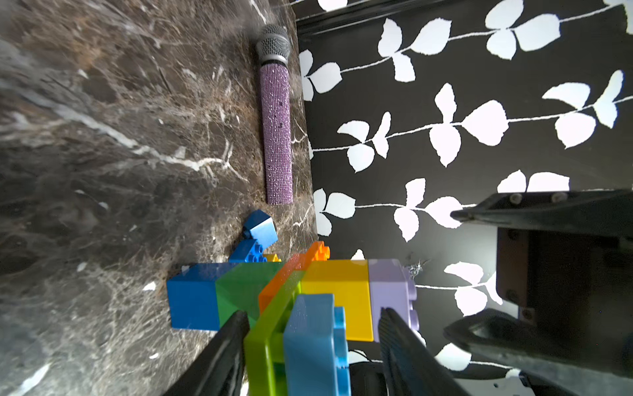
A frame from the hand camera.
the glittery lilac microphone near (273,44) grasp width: 3.8 centimetres
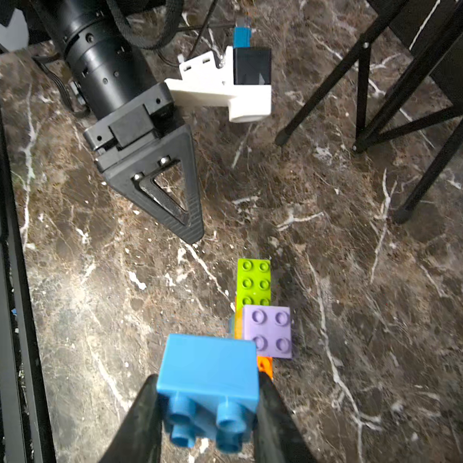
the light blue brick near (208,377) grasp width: 3.1 centimetres
